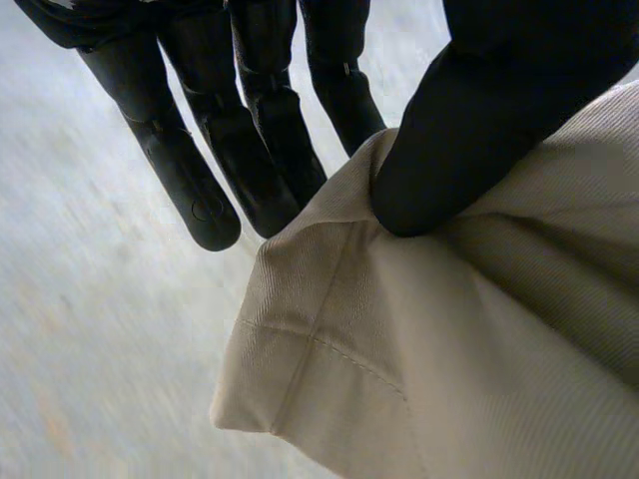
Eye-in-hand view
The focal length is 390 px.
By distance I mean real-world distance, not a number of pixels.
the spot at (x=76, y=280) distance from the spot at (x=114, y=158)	24.2 cm
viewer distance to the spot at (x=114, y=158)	71.1 cm
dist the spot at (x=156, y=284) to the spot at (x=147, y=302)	3.1 cm
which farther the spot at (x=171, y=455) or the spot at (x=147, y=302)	the spot at (x=147, y=302)
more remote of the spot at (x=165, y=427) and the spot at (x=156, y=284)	the spot at (x=156, y=284)
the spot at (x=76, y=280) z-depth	59.5 cm
